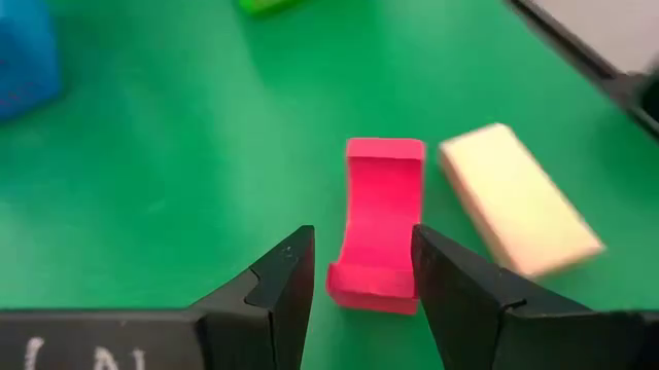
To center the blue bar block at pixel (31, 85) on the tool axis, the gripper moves 8 inches to the left and 2 inches up.
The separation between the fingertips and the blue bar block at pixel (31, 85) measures 9 inches.
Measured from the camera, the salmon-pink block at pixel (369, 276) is 4 inches away.
